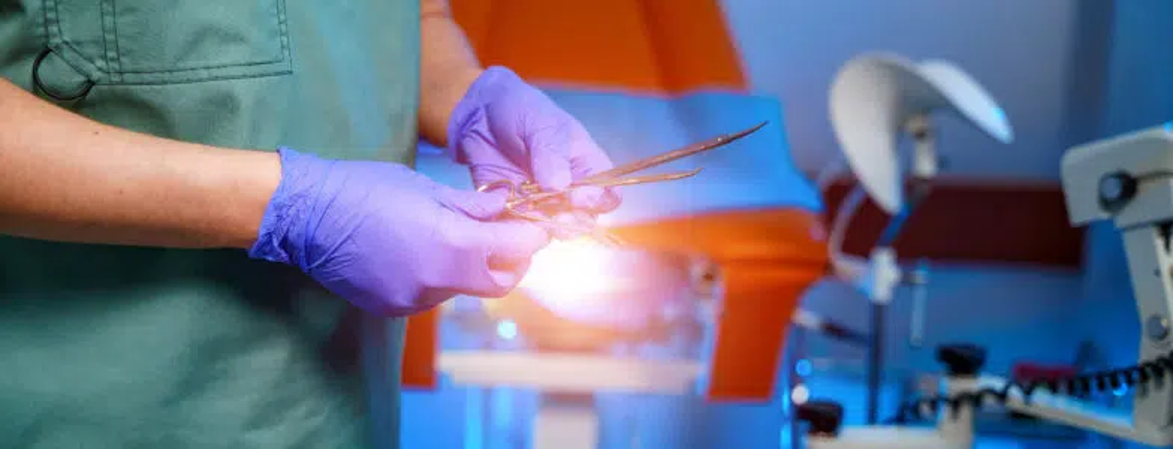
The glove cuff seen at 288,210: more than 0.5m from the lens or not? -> Yes
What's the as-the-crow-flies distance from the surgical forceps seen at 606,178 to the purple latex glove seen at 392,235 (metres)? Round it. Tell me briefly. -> Best guess: 0.15m.
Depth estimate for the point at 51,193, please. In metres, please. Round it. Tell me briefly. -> That's 0.75m.
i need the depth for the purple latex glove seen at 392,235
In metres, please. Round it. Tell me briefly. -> Around 0.81m.
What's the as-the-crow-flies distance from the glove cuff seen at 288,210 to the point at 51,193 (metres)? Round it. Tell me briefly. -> That's roughly 0.14m.
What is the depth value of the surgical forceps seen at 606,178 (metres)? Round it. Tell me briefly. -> Roughly 0.80m.
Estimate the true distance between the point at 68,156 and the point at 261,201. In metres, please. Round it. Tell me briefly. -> It comes to 0.12m.
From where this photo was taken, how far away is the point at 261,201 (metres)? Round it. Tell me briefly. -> About 0.79m from the camera.
